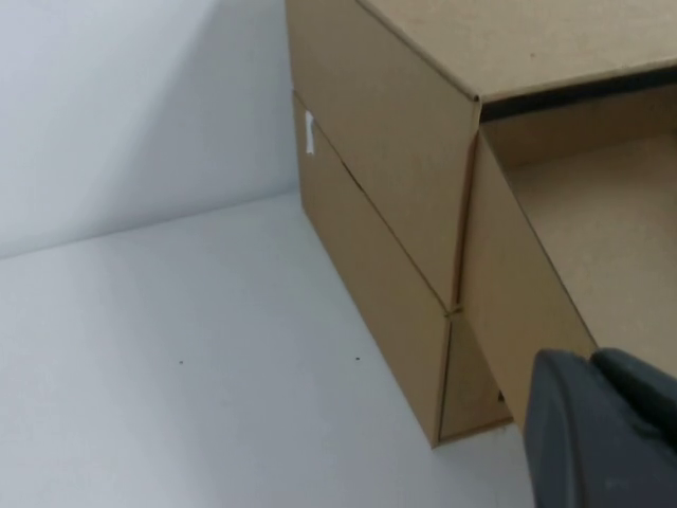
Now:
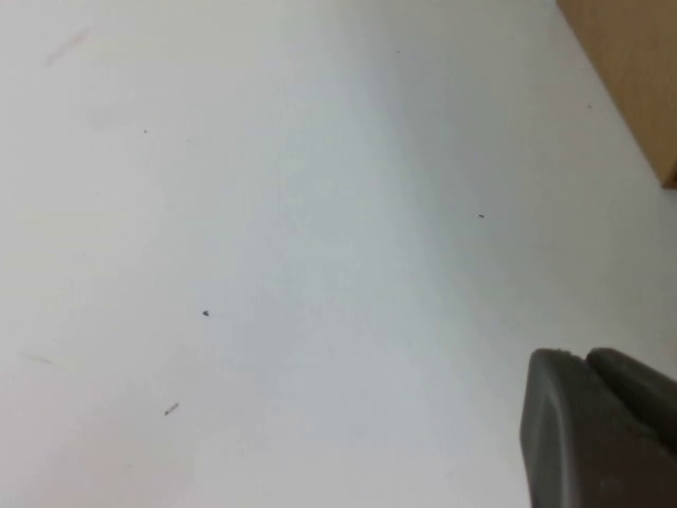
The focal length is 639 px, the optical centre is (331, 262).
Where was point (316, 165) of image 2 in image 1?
out of view
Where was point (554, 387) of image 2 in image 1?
on the gripper
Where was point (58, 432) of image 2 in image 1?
out of view
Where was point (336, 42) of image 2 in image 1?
[142, 424]
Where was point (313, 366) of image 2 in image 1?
out of view
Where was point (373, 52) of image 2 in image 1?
[179, 424]
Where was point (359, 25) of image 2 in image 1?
[157, 389]
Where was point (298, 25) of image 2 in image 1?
[101, 413]
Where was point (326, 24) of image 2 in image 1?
[126, 401]
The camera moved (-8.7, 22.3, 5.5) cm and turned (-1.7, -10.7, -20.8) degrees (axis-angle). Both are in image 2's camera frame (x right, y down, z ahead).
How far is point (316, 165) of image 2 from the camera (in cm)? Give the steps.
Match in image 1: out of view, so can't triangulate
Depth by eye ~ 35.8 cm
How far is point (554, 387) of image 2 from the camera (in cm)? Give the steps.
Match in image 1: it moves with the camera, so can't triangulate
Depth by eye ~ 10.0 cm
